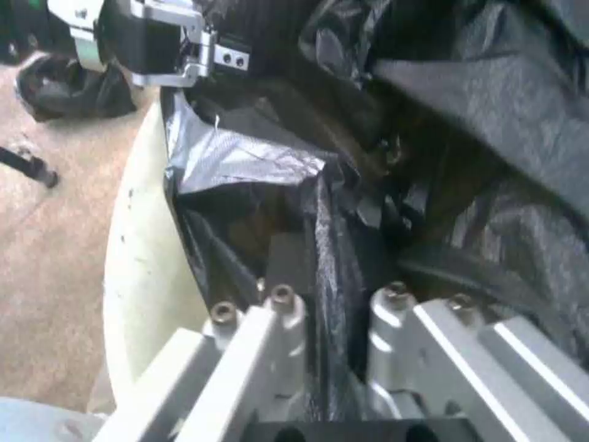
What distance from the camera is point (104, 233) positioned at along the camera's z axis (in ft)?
2.12

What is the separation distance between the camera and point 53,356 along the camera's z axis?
21.03 inches

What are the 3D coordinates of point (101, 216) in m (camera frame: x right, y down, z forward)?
(-0.441, -0.010, 0.672)

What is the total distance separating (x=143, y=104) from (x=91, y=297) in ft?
1.45

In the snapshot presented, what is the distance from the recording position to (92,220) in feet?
2.19

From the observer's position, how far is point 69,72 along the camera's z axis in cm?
74.8

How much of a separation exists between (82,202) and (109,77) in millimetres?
254

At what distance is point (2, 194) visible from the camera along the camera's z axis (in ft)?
2.35

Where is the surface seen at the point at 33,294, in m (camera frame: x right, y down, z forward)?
(-0.526, 0.109, 0.592)

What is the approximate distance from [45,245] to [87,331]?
21.5cm

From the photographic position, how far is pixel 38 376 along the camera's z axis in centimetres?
52.0

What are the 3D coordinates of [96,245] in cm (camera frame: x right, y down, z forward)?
(-42.8, 3.8, 63.6)

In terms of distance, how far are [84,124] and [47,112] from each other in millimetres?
87

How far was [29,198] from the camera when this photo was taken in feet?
2.31

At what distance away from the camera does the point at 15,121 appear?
32.97 inches

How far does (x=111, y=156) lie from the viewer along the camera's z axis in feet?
2.48
